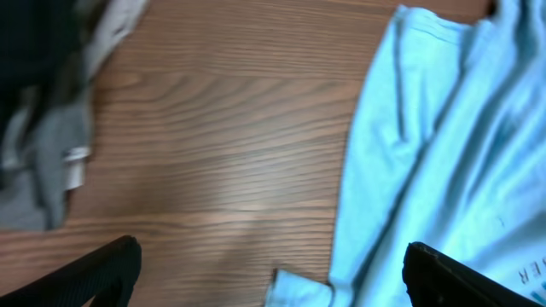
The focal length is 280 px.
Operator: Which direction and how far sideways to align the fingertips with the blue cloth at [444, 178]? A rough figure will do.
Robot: 18 cm to the right.
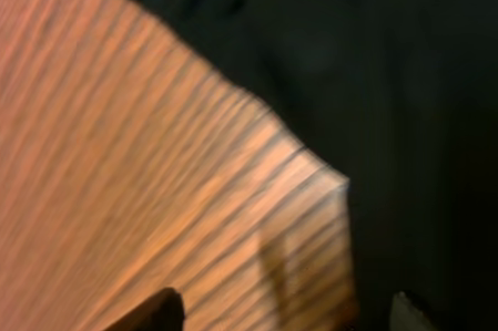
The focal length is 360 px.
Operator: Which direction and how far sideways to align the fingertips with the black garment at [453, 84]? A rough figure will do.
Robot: 5 cm to the right.
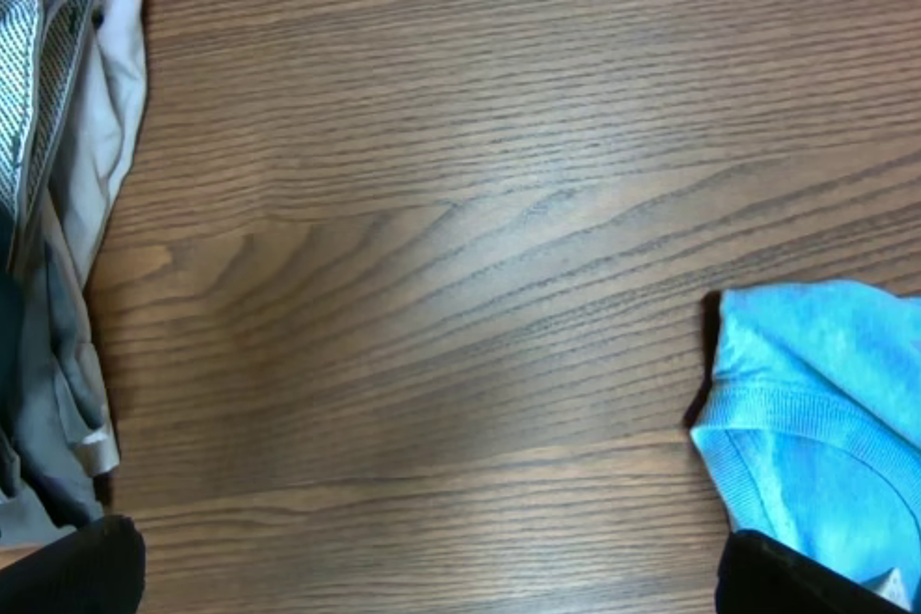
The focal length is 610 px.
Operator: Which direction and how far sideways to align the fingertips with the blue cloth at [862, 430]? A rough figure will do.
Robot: 18 cm to the right.
